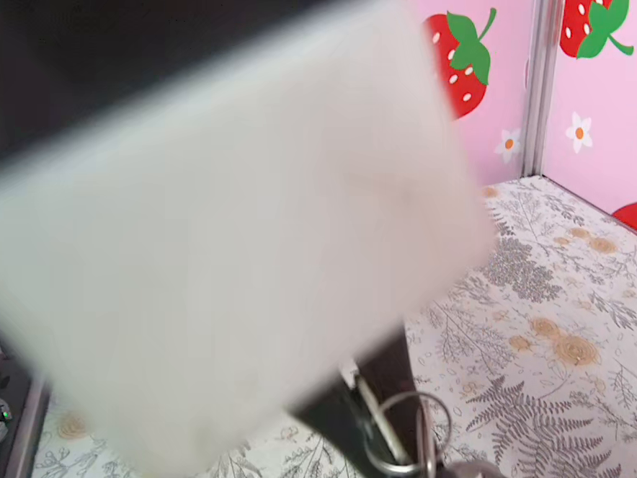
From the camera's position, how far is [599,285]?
530mm

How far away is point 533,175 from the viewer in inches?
33.24

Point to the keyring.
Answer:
(429, 453)

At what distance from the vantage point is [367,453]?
4.43 inches

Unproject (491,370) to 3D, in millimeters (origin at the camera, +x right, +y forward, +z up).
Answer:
(167, 448, -120)

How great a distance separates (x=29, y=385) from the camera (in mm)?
515

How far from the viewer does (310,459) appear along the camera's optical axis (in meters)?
0.402

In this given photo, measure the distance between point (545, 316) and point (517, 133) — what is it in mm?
437

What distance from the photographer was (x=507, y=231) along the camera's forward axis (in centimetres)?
66.1

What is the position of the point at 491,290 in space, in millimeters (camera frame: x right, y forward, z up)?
(207, 551, -58)

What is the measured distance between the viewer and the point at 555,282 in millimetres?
549

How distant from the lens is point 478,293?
550 mm

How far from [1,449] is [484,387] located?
39.2cm
